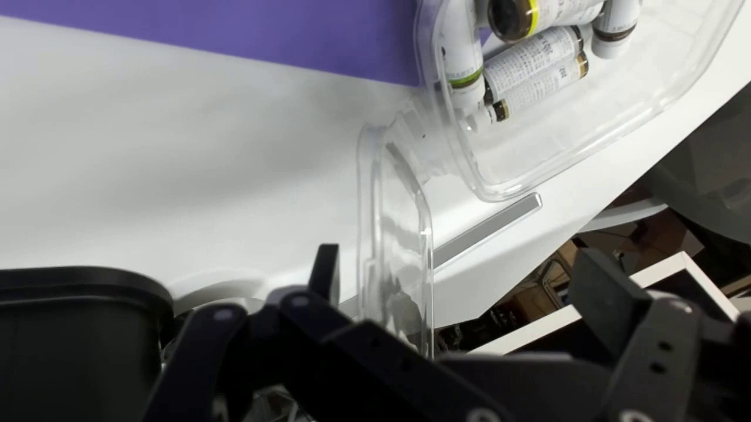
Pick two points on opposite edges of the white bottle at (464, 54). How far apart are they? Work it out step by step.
Physical span ≈ 2.0 cm
Endpoints: (443, 57), (481, 52)
Span in the image = √((481 − 443)² + (57 − 52)²) = 38 px
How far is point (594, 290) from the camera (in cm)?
14.4
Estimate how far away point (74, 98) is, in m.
0.185
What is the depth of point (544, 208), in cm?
48.6
